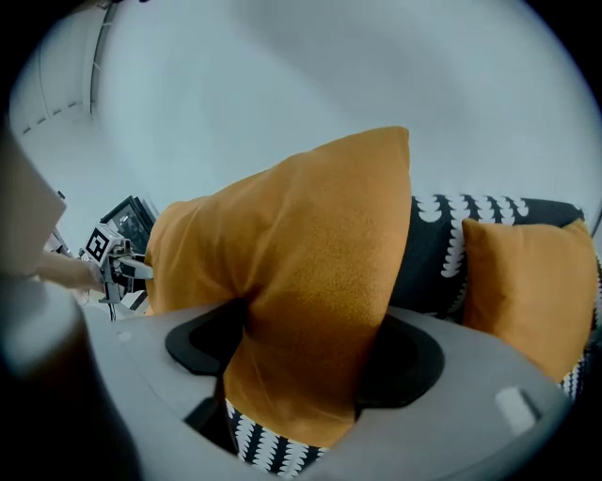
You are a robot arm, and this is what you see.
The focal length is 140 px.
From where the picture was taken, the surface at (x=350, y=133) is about 23.1 cm away.
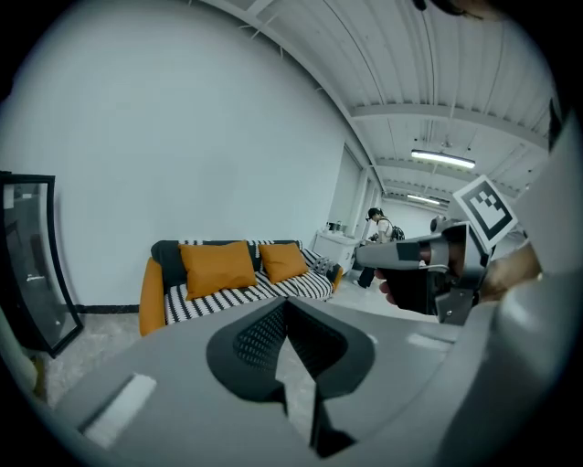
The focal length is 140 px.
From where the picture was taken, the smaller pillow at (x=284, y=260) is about 127.8 cm away.
